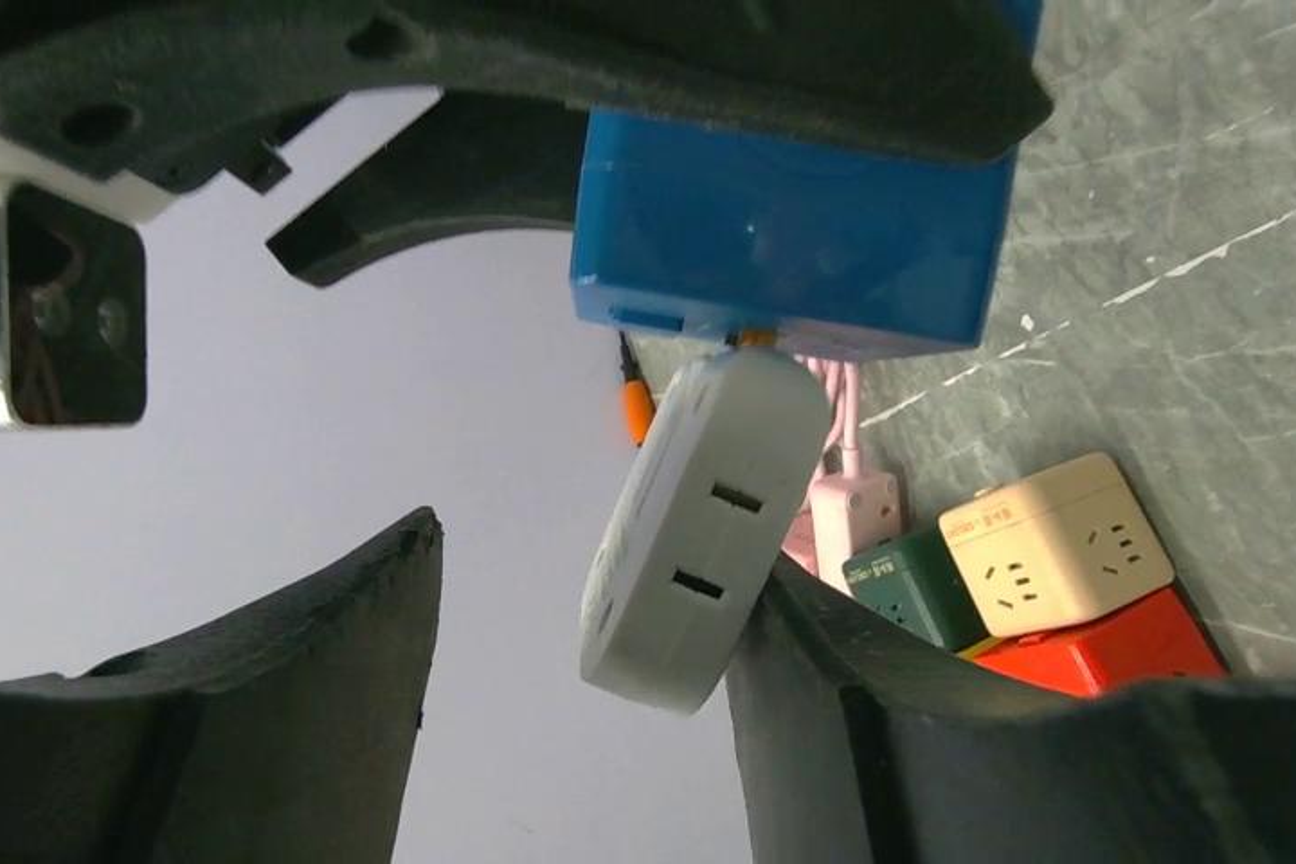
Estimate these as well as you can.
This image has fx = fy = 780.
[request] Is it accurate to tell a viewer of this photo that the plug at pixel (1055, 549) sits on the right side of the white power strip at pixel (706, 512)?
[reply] yes
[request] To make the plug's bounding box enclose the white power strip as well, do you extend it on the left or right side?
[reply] left
